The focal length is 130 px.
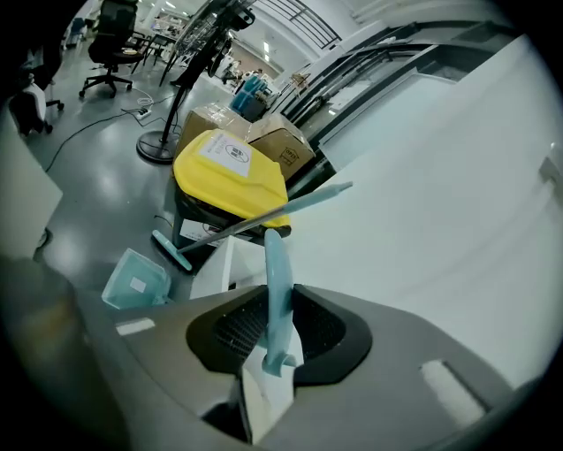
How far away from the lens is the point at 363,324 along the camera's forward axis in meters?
0.048

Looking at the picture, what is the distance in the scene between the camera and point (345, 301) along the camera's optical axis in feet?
0.239

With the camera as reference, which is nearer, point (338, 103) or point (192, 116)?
point (192, 116)

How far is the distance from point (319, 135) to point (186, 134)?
1.071m

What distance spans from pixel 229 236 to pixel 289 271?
23.7 cm

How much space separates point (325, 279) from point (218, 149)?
472 millimetres

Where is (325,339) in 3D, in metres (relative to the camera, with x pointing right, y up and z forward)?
(0.027, -0.070, 0.066)

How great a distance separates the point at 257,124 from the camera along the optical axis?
858 mm

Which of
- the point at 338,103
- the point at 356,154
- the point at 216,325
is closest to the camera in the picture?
the point at 216,325

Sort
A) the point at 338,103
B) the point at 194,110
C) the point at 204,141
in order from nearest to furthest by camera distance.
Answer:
the point at 204,141 < the point at 194,110 < the point at 338,103

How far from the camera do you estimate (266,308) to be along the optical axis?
9.9 cm

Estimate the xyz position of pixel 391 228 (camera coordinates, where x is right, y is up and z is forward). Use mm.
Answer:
(222, -7, 226)

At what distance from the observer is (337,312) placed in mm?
62

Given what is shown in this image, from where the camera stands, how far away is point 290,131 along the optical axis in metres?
0.653

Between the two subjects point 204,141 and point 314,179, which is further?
point 314,179

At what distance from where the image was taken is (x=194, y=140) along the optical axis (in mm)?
339

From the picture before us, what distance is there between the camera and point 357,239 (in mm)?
276

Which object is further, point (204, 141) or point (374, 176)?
point (204, 141)

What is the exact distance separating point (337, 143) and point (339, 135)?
10.1 cm

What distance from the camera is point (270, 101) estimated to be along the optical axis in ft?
8.360

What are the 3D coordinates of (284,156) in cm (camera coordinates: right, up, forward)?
(1.6, 42.1, 75.5)

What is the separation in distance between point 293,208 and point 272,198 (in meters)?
0.207

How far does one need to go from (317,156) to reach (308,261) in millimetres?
1175
